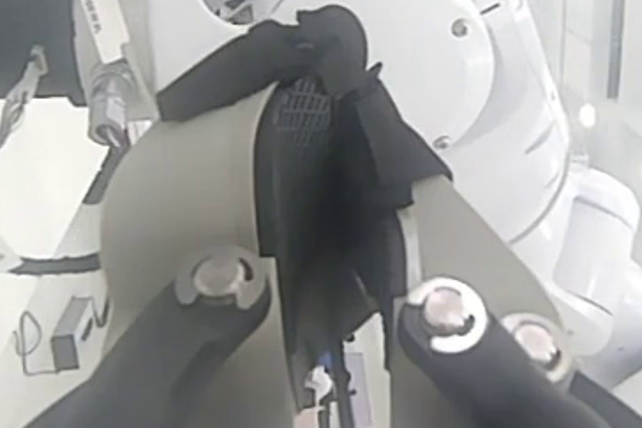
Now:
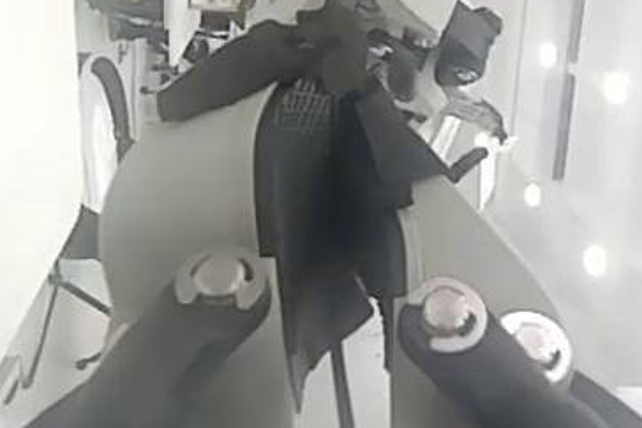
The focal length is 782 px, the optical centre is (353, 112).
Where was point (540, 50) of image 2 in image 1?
out of view
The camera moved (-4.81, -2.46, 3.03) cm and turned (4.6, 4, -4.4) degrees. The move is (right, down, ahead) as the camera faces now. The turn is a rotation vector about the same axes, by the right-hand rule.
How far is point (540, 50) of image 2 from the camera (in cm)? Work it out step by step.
Same point in image 1: out of view, so can't triangulate
Estimated depth ≈ 676.2 cm
